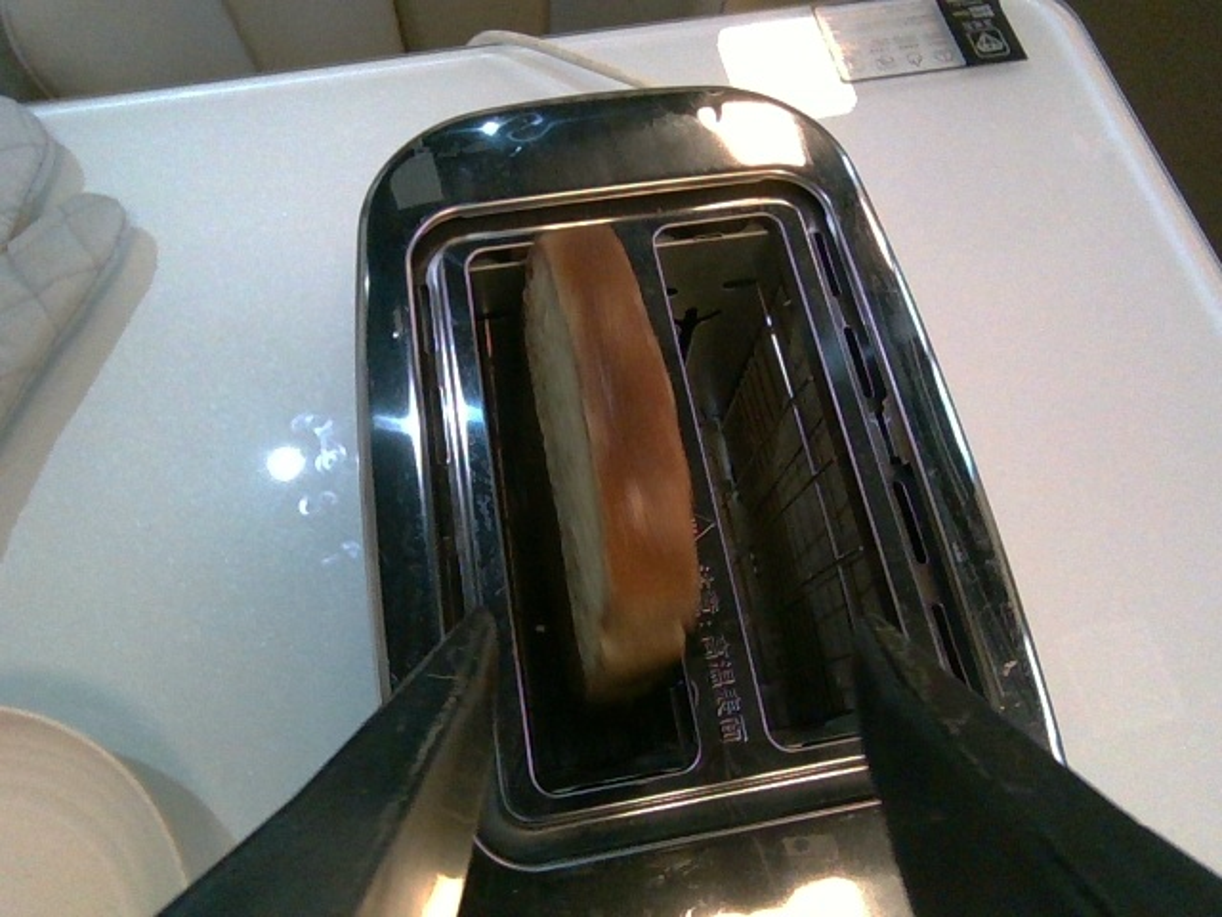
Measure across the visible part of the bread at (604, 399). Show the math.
Real span ≈ 10.5 cm
Endpoints: (576, 228), (652, 678)
Span in the image = sqrt((652 - 576)^2 + (678 - 228)^2) = 456 px
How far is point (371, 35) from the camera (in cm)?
60.4
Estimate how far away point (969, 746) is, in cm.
7.4
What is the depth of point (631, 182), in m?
0.218
